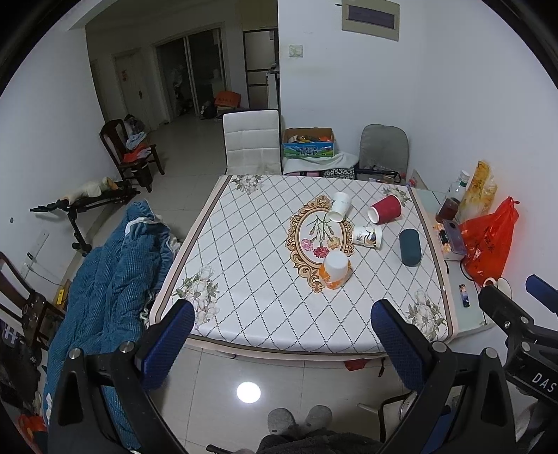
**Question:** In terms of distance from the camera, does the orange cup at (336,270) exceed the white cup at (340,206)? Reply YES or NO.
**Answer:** NO

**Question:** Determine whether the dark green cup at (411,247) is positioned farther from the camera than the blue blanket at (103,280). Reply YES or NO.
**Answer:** NO

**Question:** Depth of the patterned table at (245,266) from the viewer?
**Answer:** 56.3 centimetres

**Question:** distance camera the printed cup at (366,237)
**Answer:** 55.7 centimetres

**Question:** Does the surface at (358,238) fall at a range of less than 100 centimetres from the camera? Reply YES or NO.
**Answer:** YES

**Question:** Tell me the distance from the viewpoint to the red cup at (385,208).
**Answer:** 61.9 centimetres

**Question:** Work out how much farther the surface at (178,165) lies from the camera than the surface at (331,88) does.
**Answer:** 125.6 centimetres

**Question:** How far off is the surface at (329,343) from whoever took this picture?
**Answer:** 40.8 centimetres

